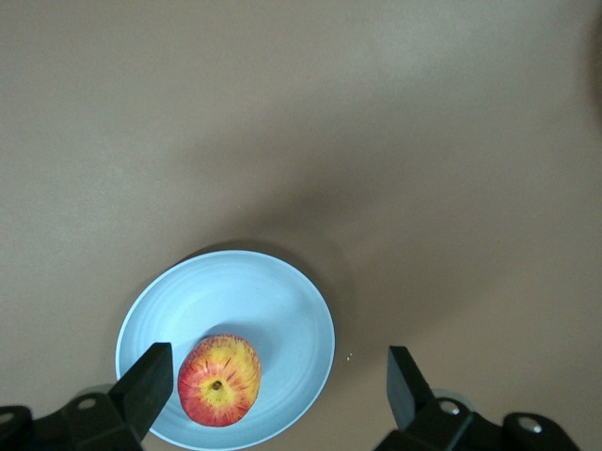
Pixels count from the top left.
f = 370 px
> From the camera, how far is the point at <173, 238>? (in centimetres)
The camera is 33.3 cm from the point at <173, 238>.
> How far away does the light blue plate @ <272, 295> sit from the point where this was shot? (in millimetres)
About 356 mm.
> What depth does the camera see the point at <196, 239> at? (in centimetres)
The depth is 33.8 cm.
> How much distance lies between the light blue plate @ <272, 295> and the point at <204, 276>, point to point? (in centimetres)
approx 6.7 cm
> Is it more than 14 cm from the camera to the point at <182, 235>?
yes
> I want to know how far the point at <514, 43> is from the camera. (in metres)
Close to 0.382 m.
